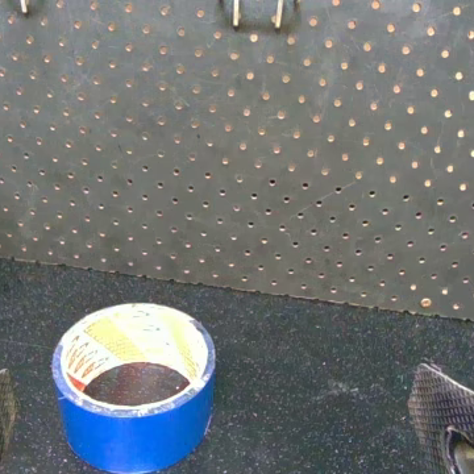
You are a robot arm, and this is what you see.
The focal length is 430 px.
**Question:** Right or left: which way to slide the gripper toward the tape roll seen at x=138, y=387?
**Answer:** Left

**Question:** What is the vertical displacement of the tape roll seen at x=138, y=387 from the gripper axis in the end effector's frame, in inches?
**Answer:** Down 5.5 in

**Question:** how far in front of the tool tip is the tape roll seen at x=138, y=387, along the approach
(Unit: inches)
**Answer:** 4.9 in

